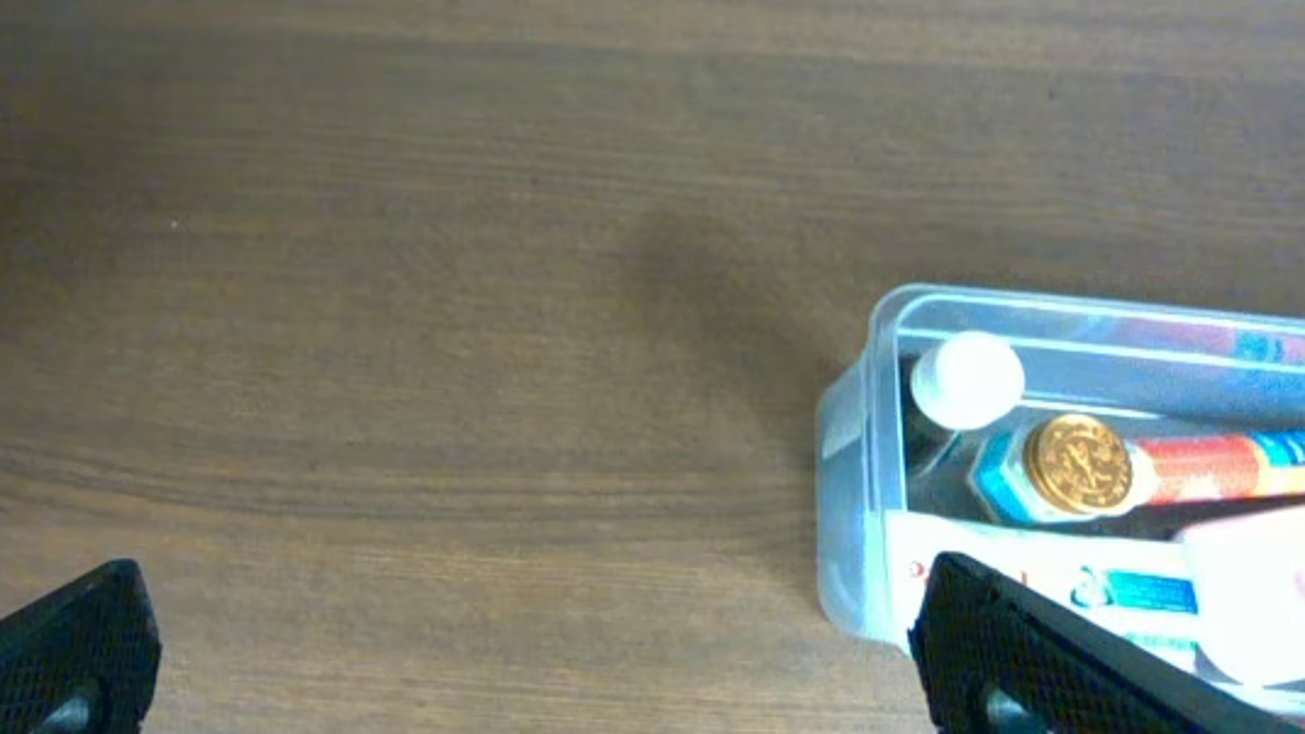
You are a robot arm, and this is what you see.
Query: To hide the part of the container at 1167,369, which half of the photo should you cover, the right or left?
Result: right
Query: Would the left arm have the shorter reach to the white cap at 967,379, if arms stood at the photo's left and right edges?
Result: no
